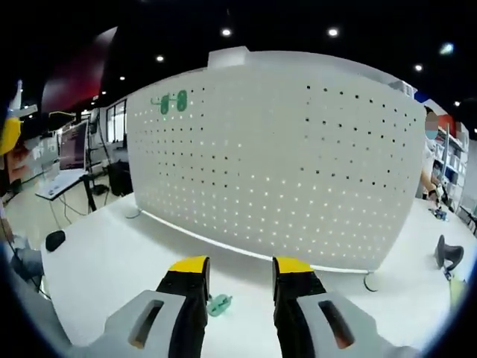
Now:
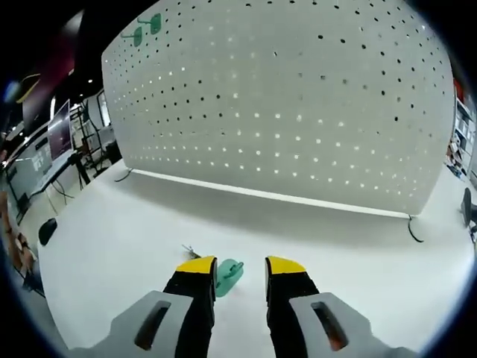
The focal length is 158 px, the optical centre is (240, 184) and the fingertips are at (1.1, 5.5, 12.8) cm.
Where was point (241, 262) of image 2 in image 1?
[230, 296]
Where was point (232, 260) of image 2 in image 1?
[224, 295]
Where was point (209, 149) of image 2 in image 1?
[213, 207]
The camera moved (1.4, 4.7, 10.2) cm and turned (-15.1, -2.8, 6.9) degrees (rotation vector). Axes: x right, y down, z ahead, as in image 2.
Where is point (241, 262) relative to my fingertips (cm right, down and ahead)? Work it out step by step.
Match in image 1: (230, 296)
Lens distortion: too large to triangulate
Estimated depth ≈ 15.7 cm
Right of the camera ≈ 0.0 cm
Down from the camera ≈ 8.4 cm
Offset = (right, down, depth) - fingertips = (0.0, 8.4, 15.7) - (1.1, 5.5, 12.8) = (-1.1, 2.9, 2.9) cm
If I closed now, would that point be between the fingertips? no
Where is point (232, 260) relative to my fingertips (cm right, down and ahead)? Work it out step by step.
Match in image 1: (224, 295)
Lens distortion: too large to triangulate
Estimated depth ≈ 15.6 cm
Right of the camera ≈ -0.9 cm
Down from the camera ≈ 8.2 cm
Offset = (right, down, depth) - fingertips = (-0.9, 8.2, 15.6) - (1.1, 5.5, 12.8) = (-2.0, 2.7, 2.8) cm
If I closed now, would that point be between the fingertips? no
